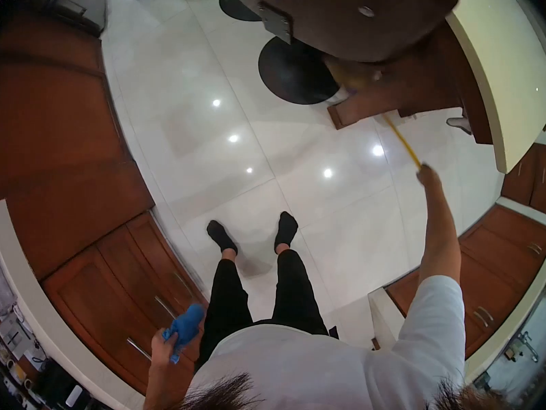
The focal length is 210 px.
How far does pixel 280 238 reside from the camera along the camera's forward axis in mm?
1112

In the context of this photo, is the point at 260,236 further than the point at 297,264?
Yes

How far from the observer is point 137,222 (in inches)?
35.95

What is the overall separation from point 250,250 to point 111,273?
2.376 ft

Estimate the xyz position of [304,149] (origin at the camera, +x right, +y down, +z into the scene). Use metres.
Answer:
(0.154, -0.275, 1.014)

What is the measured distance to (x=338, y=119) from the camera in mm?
886

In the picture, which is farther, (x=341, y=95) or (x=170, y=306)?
(x=341, y=95)

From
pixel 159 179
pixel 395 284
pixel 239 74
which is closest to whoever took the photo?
pixel 239 74

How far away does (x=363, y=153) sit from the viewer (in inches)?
39.77

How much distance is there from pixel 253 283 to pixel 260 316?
0.901ft

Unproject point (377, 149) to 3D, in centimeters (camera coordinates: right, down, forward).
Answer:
(56.4, -29.9, 101.0)

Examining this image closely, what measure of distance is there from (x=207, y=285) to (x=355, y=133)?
3.976 ft

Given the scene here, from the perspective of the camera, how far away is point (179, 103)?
3.029 feet

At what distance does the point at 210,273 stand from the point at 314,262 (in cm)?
61.2

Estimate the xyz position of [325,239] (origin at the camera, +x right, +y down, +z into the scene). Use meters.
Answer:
(0.293, 0.195, 1.144)

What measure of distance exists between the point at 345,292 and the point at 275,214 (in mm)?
750

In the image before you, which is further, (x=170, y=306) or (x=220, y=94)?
(x=220, y=94)

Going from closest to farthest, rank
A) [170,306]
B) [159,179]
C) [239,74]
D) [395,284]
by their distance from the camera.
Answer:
1. [170,306]
2. [239,74]
3. [159,179]
4. [395,284]

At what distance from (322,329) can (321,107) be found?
956 mm

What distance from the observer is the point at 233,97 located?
0.936 m

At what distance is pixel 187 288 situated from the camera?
100.2 cm

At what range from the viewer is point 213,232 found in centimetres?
108.6

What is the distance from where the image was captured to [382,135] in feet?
3.270
